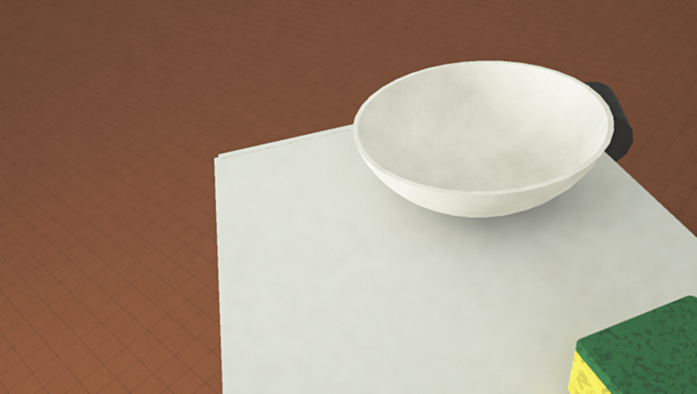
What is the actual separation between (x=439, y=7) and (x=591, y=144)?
2.084m

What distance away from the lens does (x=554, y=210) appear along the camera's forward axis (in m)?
0.344

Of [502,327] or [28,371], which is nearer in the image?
[502,327]

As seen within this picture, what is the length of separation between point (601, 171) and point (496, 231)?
0.090 meters

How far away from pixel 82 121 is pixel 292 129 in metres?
0.762

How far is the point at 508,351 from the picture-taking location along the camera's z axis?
27.1 cm

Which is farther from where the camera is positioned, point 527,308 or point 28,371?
point 28,371

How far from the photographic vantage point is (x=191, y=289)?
47.76 inches

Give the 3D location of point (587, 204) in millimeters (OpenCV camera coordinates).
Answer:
(145, 5, 344)

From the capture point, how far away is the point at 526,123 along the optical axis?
0.395 metres

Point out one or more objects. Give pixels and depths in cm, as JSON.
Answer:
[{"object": "bowl", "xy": [482, 136], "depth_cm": 40.7}]

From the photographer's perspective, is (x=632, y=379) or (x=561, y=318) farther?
(x=561, y=318)

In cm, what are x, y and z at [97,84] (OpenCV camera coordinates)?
(-94.0, -42.0, 212.6)

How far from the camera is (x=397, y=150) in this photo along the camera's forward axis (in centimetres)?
39.0

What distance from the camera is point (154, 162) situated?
163.7 centimetres

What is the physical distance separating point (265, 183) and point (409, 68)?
5.138 feet

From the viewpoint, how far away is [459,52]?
6.349 feet

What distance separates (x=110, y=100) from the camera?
2004mm
